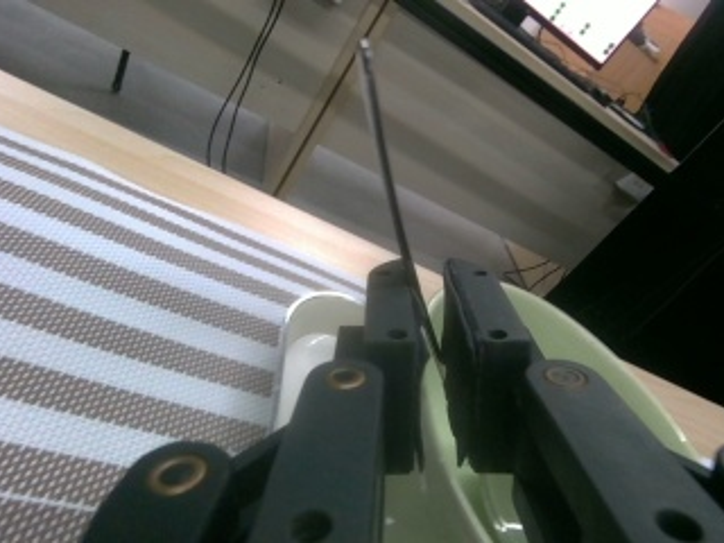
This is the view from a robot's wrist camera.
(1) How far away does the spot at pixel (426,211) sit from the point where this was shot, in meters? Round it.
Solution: 1.94 m
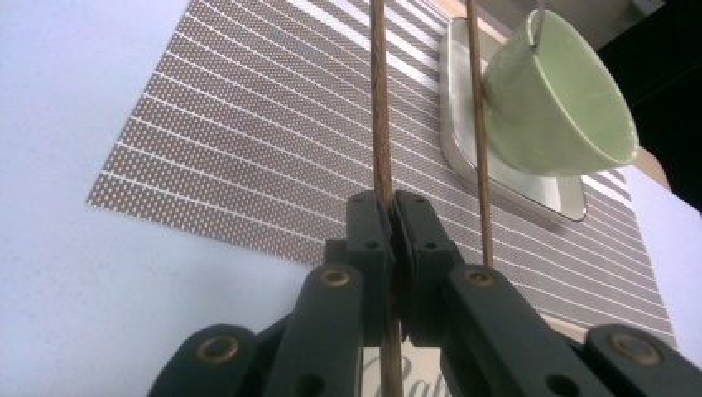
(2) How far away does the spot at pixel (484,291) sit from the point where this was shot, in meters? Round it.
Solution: 0.06 m
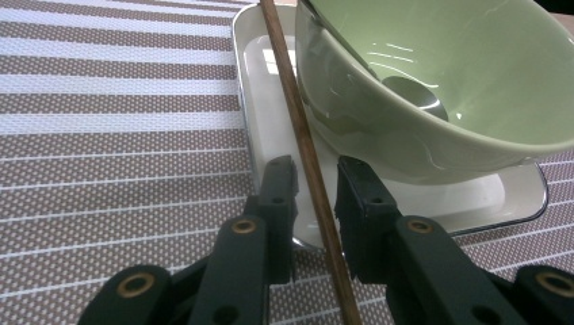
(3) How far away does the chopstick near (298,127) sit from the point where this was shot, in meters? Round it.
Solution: 0.11 m
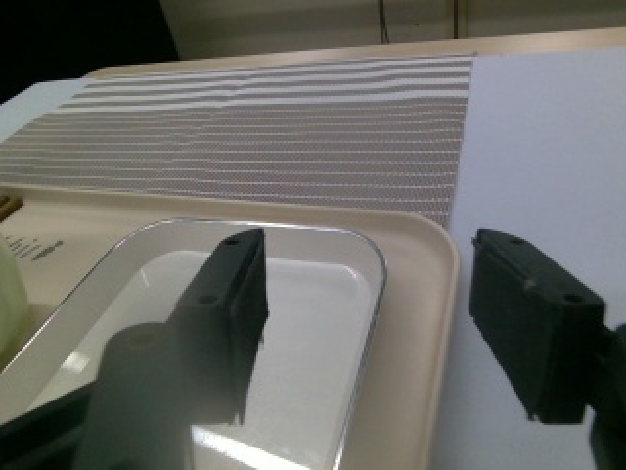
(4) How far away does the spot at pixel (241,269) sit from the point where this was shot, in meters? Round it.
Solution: 0.09 m
